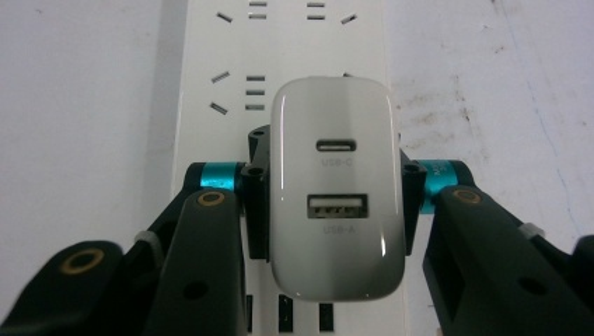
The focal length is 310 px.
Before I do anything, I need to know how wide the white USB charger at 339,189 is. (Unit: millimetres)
approx. 31 millimetres
